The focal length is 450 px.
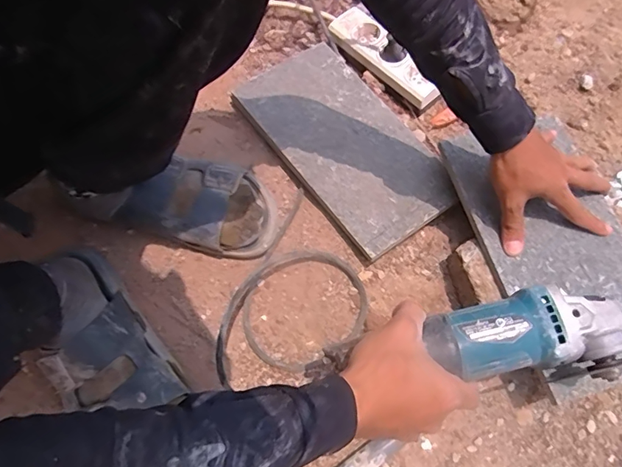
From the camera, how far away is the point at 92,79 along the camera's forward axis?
308 mm

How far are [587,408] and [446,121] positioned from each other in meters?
0.388

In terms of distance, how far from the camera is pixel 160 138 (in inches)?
14.83

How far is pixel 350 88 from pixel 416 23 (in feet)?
0.857

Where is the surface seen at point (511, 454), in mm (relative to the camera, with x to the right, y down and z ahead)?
(204, 225, 444)

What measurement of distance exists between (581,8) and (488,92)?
43.4cm

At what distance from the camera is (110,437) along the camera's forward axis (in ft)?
0.769

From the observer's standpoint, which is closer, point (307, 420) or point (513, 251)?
point (307, 420)

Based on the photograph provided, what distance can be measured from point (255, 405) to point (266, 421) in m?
0.012

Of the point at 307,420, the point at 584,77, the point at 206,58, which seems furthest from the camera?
the point at 584,77

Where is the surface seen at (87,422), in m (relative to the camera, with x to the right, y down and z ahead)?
(-0.115, 0.098, 0.242)

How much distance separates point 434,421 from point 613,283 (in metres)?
0.263

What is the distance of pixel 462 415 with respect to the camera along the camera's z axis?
464 mm

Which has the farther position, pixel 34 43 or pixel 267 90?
pixel 267 90

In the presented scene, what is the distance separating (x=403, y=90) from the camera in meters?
0.613

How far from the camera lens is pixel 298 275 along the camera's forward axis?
0.528 metres

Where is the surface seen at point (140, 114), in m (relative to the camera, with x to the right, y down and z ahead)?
(-0.123, -0.086, 0.340)

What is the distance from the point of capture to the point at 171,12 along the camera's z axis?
249 mm

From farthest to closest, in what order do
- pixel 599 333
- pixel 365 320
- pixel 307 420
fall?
pixel 365 320 → pixel 599 333 → pixel 307 420

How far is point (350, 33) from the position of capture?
66.0 cm

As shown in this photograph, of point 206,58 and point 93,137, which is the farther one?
point 93,137

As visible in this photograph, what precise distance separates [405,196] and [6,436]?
1.392 feet

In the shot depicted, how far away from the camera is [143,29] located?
25.8cm
